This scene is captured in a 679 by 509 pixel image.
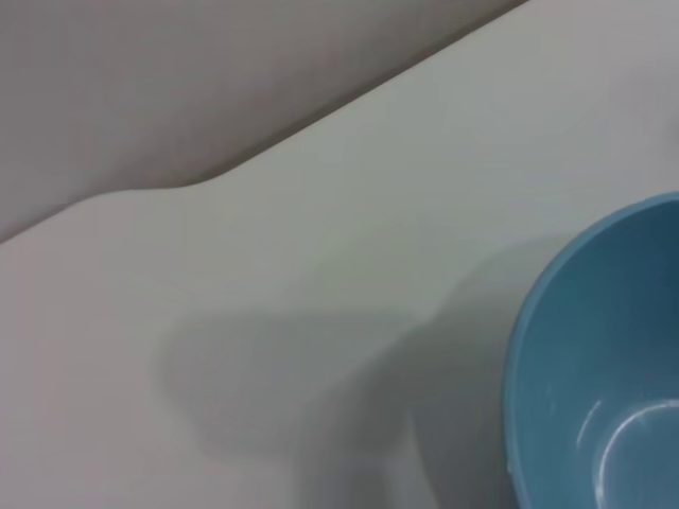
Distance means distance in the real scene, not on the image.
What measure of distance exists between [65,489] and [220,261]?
0.102m

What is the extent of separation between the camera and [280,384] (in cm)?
24.6

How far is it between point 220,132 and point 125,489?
16.9cm

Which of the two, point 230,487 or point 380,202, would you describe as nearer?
point 230,487

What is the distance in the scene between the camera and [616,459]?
8.76 inches

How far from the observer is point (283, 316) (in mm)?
260

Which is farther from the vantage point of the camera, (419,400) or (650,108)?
(650,108)

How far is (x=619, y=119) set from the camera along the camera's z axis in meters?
0.304

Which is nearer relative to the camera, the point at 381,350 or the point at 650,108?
the point at 381,350

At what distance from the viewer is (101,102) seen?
26.4 centimetres

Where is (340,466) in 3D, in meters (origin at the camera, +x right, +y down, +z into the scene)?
(0.003, 0.074, 0.230)

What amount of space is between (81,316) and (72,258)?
0.095ft

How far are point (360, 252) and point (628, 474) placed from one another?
12.8 cm

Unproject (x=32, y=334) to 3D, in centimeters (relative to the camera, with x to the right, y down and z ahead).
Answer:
(-11.9, 3.1, 25.9)

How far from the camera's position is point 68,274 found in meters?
0.273

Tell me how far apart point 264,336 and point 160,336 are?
4.1cm

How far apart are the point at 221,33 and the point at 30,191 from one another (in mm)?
105

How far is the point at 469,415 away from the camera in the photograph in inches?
9.38

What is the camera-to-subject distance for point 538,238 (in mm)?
274

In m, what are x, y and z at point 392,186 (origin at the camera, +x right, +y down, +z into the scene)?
(0.027, -0.032, 0.290)

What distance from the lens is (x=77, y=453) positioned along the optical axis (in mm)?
235
